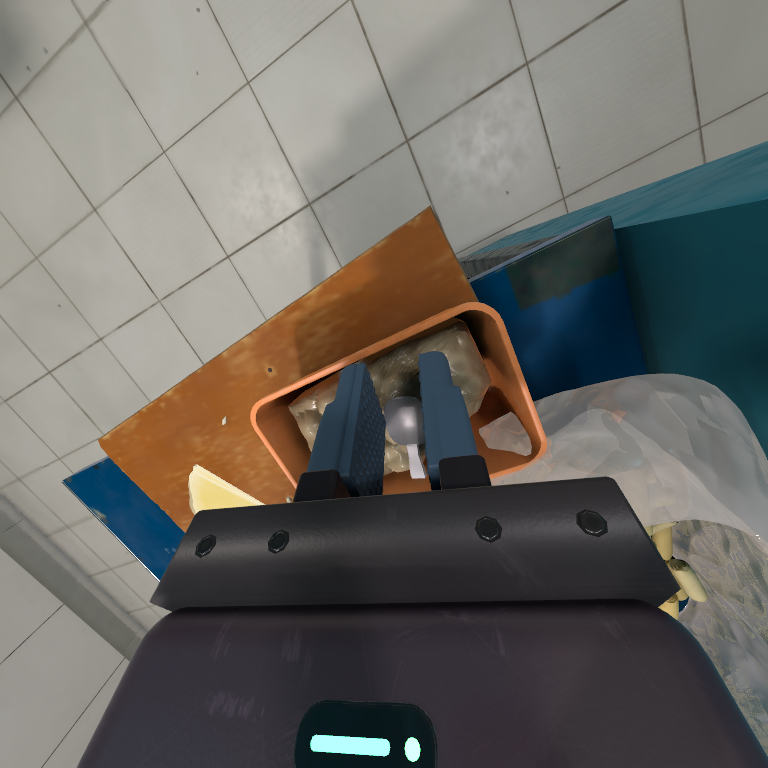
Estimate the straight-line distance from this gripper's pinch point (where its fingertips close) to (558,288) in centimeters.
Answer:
12.4

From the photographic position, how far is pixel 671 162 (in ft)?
2.358

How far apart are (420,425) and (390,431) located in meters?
0.015

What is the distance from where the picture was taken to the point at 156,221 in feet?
2.958

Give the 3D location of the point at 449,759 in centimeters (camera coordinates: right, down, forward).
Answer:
(0.8, 4.6, 3.7)

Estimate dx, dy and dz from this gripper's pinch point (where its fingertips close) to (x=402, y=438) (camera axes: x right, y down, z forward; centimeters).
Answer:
(0.2, 2.3, 1.5)

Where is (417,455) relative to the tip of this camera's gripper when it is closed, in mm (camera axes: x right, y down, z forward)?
(9, 31, 15)

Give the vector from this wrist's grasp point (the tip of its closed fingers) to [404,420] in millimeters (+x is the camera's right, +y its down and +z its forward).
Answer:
(3, 14, 12)

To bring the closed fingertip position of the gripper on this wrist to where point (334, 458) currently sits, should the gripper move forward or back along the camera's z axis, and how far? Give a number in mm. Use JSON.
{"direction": "back", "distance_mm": 45}

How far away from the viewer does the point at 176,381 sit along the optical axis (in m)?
1.097

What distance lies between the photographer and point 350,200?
824 millimetres

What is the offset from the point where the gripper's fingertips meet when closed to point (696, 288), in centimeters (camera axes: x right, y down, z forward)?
(13.7, -4.8, 0.8)

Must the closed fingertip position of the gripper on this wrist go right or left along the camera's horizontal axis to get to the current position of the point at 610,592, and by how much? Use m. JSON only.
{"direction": "right", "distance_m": 0.027}

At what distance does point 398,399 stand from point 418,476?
0.046m

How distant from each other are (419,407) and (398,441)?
0.021 metres

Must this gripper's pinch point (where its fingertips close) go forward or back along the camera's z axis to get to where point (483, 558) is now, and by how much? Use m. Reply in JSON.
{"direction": "back", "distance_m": 0.078}

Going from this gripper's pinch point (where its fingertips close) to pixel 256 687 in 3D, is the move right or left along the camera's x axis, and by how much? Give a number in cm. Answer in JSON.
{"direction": "left", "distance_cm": 2.7}

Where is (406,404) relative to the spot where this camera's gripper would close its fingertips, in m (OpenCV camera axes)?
(0.003, 0.006, 0.007)

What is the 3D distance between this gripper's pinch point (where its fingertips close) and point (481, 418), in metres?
0.081

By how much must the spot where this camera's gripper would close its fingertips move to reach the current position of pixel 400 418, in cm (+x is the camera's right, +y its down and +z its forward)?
(0.1, 1.3, 1.2)
